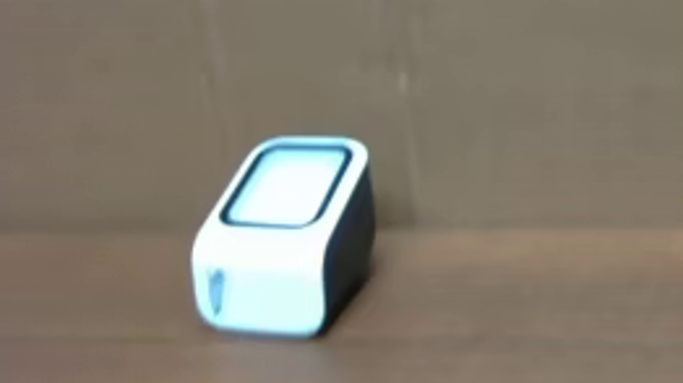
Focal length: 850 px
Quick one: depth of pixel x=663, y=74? 569 mm
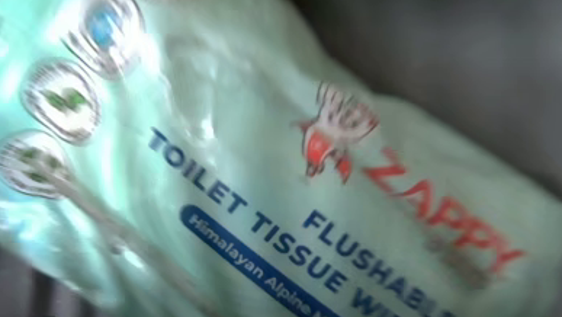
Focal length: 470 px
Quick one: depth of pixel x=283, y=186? 84 mm
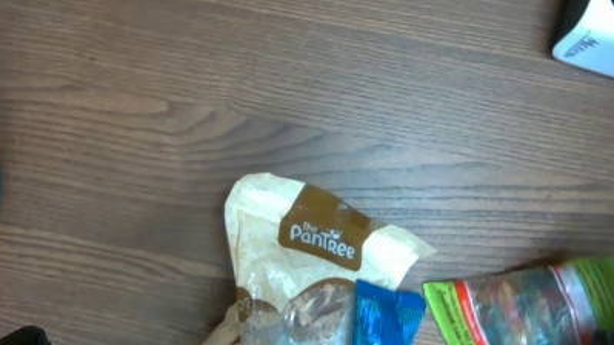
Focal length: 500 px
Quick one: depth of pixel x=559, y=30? 426 mm
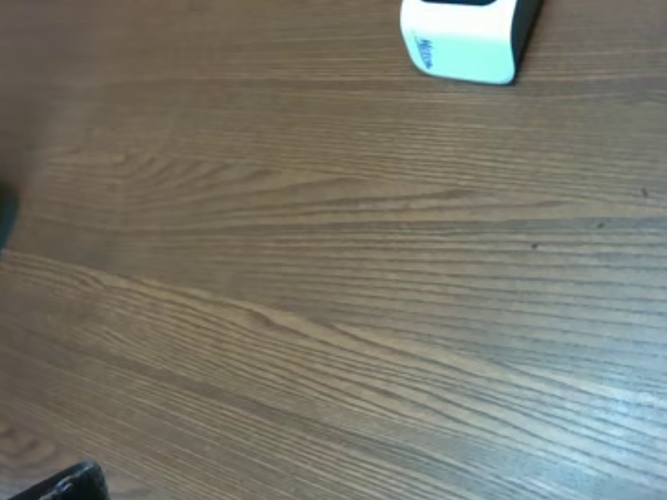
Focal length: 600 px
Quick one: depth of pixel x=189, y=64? 640 mm
